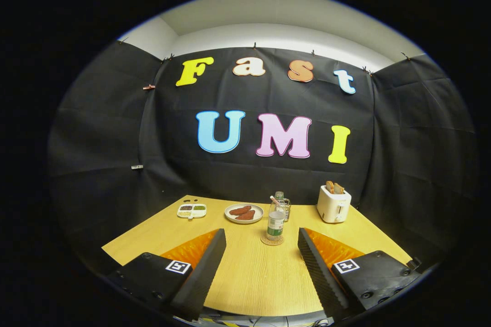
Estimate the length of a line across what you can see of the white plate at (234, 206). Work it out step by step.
True size ≈ 19.7 cm
Edge pixels: (224, 213), (263, 213)
Size in pixels = 263 − 224 = 39 px
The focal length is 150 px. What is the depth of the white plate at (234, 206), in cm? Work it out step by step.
Depth = focal length × true size ÷ size in pixels = 150 × 19.7 ÷ 39 = 75.8 cm
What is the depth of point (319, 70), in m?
0.814
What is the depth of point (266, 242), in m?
0.483
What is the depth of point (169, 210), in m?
0.672
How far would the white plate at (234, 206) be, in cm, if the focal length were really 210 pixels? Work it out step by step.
Depth = focal length × true size ÷ size in pixels = 210 × 19.7 ÷ 39 = 106.1 cm
